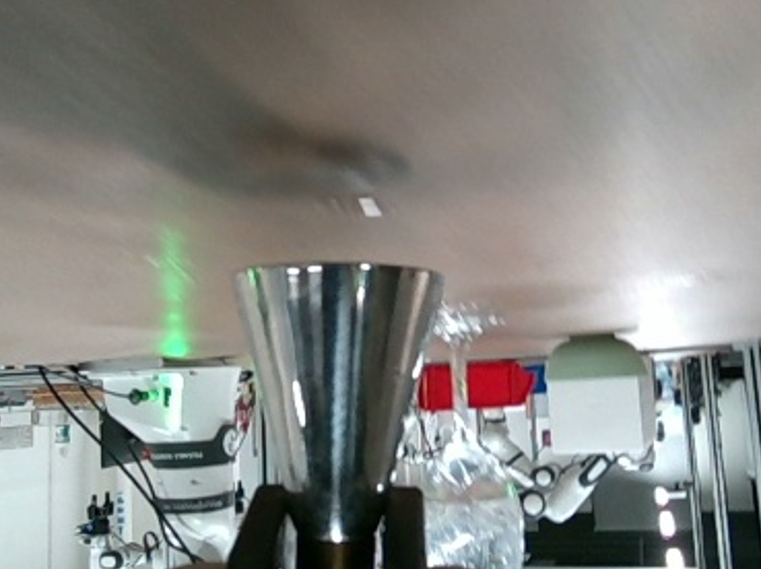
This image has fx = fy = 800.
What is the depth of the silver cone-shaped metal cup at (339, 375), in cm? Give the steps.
True size ≈ 4.7 cm
Edge pixels: (339, 264), (339, 541)
Size in the image = 541 − 264 = 277 px
Distance = focal length × true size ÷ size in the image = 800 × 4.7 ÷ 277 = 13.6 cm
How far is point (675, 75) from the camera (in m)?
0.110
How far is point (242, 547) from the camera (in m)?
0.135
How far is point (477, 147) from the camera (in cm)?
14.0
